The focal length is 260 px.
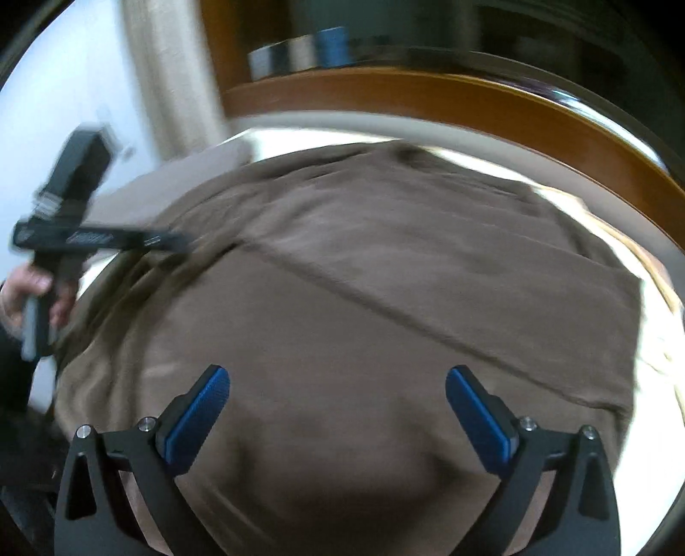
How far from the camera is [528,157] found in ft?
1.17

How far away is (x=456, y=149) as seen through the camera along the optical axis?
1.458 ft

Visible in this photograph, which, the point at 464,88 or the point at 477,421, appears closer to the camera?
the point at 477,421

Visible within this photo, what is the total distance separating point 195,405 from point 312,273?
17.0cm

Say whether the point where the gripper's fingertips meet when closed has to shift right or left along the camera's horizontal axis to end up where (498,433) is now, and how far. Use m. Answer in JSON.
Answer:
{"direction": "right", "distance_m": 0.050}

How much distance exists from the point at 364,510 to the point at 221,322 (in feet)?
0.61

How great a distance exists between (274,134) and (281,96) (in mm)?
127

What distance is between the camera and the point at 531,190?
0.900 feet

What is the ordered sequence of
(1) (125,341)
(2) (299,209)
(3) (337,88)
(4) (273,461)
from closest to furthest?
(4) (273,461)
(1) (125,341)
(2) (299,209)
(3) (337,88)

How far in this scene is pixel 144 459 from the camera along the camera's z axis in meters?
0.05

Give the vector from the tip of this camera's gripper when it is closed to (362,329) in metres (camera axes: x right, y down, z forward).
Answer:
(0.016, -0.006, 0.067)

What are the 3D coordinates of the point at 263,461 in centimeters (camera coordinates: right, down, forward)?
(-4.9, 11.1, 13.8)

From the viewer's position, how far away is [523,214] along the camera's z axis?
25.5 cm

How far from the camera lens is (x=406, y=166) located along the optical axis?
1.120 ft

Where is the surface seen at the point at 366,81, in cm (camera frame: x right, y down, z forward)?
(5.7, -44.4, 43.3)

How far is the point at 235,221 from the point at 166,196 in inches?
6.62

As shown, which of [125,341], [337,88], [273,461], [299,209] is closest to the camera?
[273,461]

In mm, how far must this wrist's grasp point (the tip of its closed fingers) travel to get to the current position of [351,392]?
51

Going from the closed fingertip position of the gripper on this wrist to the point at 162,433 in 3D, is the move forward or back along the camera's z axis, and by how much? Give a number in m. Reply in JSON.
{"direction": "back", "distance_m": 0.068}

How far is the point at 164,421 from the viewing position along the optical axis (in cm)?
6.6

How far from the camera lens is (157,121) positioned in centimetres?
64.8

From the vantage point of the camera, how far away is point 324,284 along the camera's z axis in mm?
228

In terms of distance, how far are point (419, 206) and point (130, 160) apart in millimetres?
1279

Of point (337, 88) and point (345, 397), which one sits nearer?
point (345, 397)

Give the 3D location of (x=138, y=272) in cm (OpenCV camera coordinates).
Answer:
(-23.2, -2.0, 24.1)

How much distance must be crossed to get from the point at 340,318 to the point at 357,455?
0.10m
